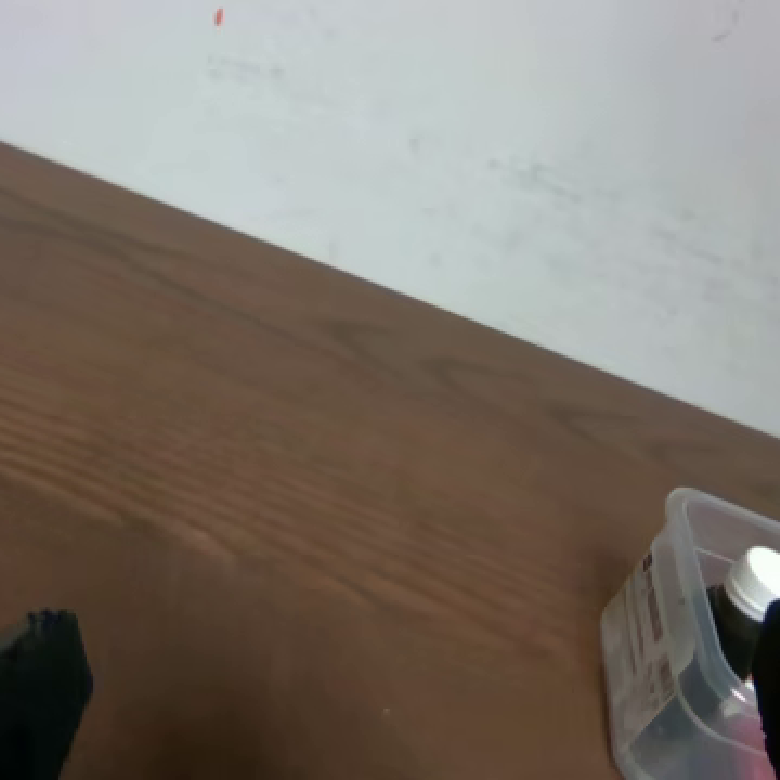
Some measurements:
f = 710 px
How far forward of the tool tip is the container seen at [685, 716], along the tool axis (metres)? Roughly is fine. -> Estimated 0.14 m.
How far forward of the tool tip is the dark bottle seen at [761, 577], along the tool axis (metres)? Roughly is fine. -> Estimated 0.18 m.
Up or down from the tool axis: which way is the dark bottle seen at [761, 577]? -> Move the gripper down.
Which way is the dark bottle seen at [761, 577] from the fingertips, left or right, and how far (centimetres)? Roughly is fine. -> Maybe 16 cm to the right.
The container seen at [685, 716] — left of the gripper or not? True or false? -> False
